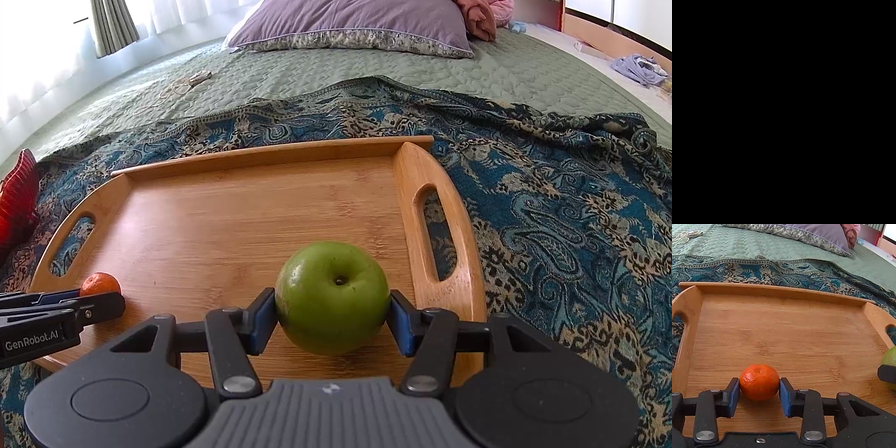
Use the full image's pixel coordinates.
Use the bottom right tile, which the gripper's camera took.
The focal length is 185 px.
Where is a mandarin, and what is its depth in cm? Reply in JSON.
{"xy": [759, 382], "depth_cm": 14.0}
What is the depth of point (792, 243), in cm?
66.8
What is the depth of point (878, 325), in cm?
28.6
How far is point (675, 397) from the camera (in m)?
0.088
